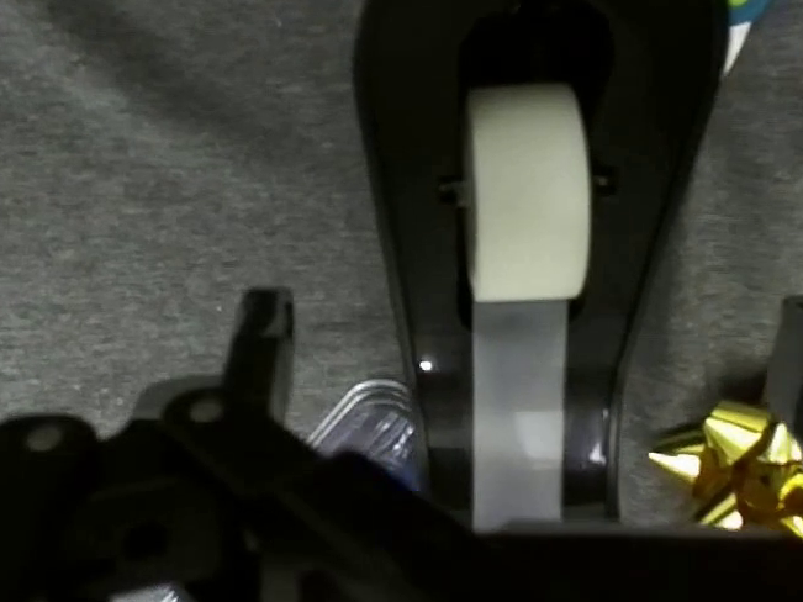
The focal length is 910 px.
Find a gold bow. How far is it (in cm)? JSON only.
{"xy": [759, 487], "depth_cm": 24.0}
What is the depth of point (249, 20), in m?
0.211
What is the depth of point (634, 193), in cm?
16.5
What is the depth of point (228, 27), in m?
0.211
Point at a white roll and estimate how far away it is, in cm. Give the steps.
Location: (528, 170)
Endpoints: (526, 85), (531, 300)
Size in the image = √((531 − 526)² + (300 − 85)²) = 215 px
Actual size ≈ 4.0 cm
Depth = focal length × actual size / size in the image = 910 × 4.0 / 215 = 16.9 cm
